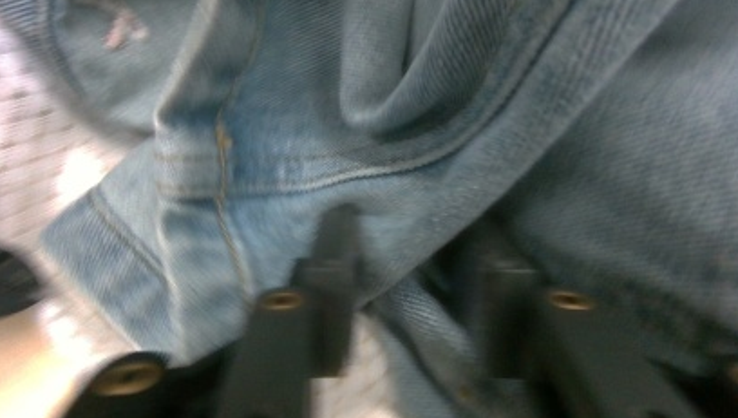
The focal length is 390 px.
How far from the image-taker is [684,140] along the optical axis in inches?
2.93

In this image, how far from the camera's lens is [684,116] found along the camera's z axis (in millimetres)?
75

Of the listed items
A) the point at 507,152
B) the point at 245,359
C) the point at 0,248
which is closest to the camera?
the point at 245,359

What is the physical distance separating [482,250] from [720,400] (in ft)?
0.135

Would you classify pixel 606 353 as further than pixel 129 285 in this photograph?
No

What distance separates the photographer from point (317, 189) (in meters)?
0.099

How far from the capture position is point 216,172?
9.8 cm

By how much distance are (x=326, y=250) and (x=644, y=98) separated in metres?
0.071

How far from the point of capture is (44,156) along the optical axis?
10.3 cm

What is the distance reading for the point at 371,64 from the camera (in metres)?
0.095

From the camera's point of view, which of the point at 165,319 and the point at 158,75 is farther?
the point at 158,75

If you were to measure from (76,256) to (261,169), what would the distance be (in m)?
0.048

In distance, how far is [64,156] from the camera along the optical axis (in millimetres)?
105

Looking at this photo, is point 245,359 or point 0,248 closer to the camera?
point 245,359

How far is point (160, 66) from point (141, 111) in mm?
14

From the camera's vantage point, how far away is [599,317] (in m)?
0.065

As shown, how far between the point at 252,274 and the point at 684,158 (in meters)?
0.093

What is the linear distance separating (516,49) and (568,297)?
48mm

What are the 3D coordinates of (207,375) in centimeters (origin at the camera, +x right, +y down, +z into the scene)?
(-2.4, 2.5, 5.9)

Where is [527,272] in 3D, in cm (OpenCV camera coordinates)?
(3.0, 1.2, 7.4)

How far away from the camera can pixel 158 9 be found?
4.71 inches

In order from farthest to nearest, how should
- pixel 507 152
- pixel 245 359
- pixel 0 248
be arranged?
pixel 0 248 → pixel 507 152 → pixel 245 359

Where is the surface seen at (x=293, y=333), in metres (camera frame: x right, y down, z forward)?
(-0.012, 0.019, 0.061)
